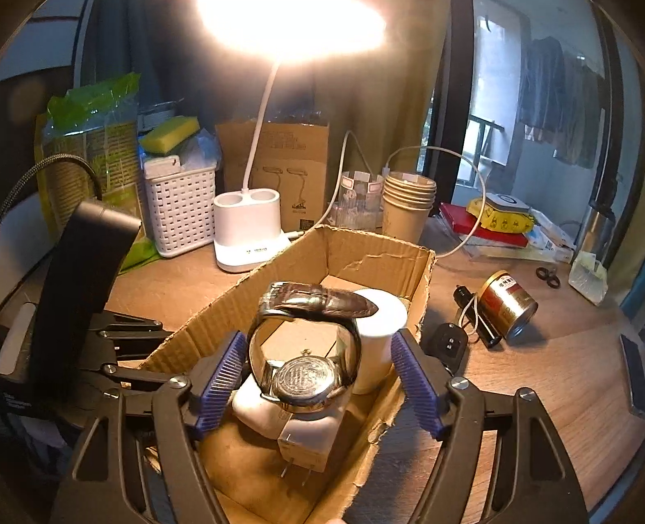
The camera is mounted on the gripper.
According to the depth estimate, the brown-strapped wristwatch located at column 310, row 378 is 110 millimeters from the camera.
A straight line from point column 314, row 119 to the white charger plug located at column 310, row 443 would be 425 millimeters long.
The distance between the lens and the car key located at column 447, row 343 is 204 millimeters.
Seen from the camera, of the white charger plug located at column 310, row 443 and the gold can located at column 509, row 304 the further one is the gold can.
